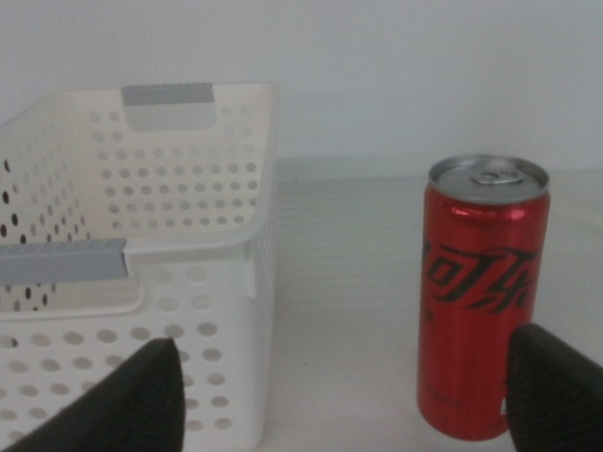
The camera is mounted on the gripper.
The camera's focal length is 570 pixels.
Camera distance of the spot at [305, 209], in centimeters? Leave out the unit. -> 57.6
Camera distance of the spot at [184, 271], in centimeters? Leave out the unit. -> 23.5
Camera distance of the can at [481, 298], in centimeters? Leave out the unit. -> 25.0
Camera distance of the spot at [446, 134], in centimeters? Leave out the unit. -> 61.5
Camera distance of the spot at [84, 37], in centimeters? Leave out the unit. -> 57.6
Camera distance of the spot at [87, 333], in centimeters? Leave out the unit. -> 25.0
